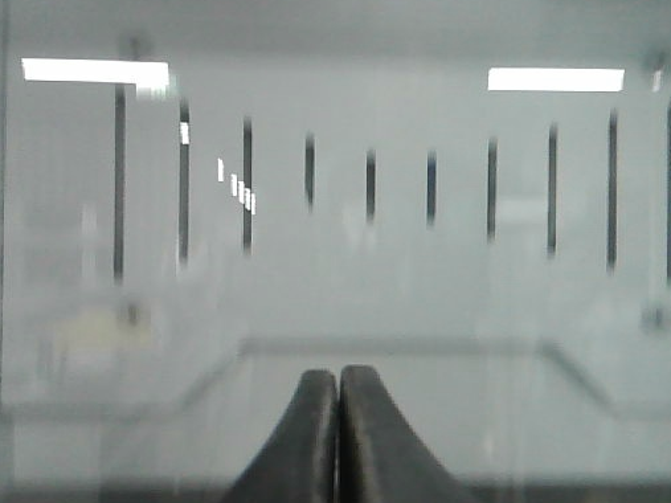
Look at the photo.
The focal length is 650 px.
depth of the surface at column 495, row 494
I'd say 39.5 in.
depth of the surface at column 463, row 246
I'd say 41.7 in.
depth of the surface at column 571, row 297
I'd say 42.0 in.
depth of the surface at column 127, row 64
I'd say 40.7 in.
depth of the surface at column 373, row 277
I'd say 41.5 in.
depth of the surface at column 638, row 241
I'd say 42.3 in.
